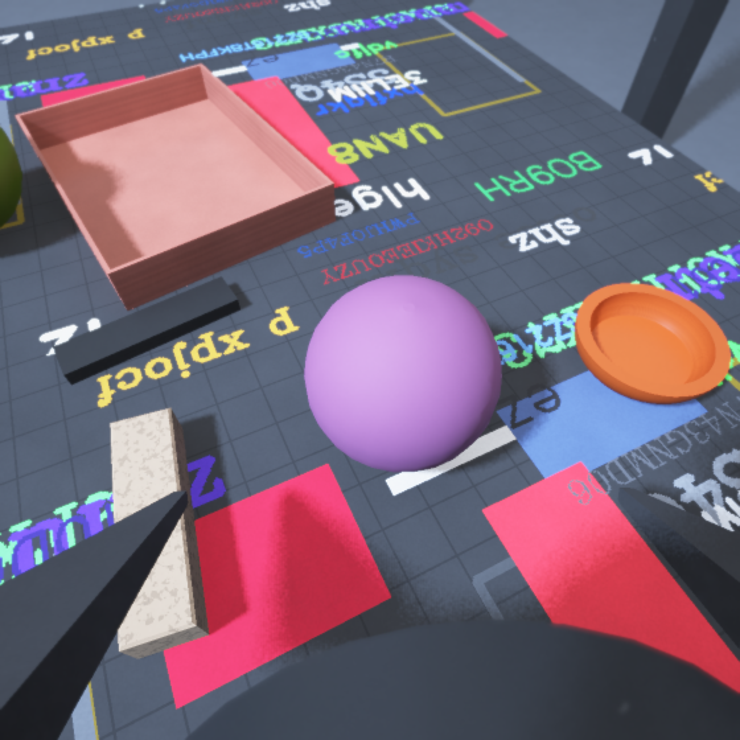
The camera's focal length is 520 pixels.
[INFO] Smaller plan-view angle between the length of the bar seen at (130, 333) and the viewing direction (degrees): 56°
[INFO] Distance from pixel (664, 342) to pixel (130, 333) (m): 0.20 m
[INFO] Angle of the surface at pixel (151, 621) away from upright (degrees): 90°
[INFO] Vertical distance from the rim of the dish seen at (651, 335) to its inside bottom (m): 0.01 m
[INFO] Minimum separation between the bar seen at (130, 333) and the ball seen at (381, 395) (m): 0.05 m
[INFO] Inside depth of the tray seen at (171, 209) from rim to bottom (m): 0.02 m
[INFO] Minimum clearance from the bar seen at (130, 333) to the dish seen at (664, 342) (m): 0.13 m
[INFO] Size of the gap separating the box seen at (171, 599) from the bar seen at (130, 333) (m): 0.03 m
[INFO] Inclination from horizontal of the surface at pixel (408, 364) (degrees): 33°
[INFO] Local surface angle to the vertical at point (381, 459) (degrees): 3°
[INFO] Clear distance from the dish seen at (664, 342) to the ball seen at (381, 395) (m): 0.04 m
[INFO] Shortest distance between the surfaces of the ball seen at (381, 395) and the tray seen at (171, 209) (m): 0.07 m
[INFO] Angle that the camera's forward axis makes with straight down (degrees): 36°
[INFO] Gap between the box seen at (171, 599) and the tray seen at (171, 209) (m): 0.06 m
